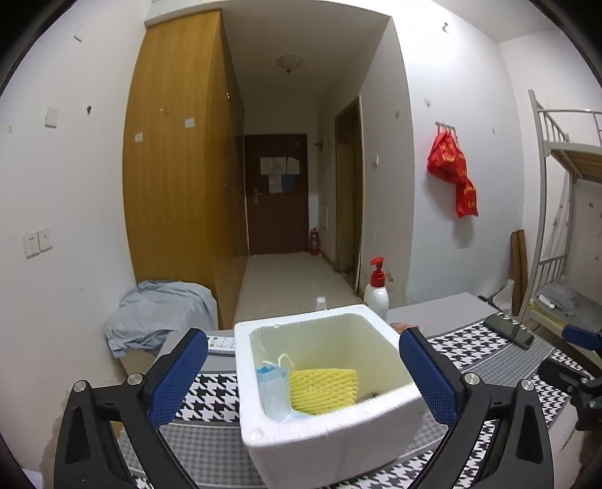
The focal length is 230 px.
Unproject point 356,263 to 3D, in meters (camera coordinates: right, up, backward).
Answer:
(0.583, -0.022, -2.461)

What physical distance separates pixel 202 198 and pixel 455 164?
1570mm

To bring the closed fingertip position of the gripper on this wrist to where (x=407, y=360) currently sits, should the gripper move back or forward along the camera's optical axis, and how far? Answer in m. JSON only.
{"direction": "back", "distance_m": 0.034}

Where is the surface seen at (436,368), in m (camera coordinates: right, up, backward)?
(0.052, -0.042, -0.073)

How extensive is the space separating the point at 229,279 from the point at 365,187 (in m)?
1.482

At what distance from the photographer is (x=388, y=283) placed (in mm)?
1739

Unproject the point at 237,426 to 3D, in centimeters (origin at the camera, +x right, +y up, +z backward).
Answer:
(-9.7, -24.7, -27.4)

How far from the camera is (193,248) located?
1293 millimetres

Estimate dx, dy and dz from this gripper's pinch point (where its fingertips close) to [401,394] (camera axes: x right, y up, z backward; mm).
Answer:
(82, -75, -26)

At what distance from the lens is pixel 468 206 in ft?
4.234

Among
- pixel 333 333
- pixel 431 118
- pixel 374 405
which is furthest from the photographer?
pixel 431 118

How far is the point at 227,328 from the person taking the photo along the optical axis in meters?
1.627

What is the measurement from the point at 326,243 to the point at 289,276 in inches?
34.61

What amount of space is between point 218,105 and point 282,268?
2.312m

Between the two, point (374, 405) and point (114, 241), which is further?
point (114, 241)

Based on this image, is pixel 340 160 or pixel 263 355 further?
pixel 340 160

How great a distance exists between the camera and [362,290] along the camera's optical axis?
2288mm

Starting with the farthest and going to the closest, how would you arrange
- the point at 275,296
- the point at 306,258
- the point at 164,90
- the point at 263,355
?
the point at 306,258 > the point at 275,296 > the point at 164,90 > the point at 263,355

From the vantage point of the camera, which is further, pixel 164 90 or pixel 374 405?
pixel 164 90

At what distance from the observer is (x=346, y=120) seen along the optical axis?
2285 millimetres

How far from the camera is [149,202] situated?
1.159 m

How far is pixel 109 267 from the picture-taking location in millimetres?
973

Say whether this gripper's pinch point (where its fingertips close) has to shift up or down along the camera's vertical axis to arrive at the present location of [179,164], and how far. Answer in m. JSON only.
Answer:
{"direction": "up", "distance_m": 0.601}

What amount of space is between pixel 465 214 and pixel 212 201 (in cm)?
173.9

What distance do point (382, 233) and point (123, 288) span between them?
1.915 m

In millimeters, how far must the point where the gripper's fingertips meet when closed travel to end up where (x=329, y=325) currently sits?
171

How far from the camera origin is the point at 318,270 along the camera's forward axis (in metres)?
3.186
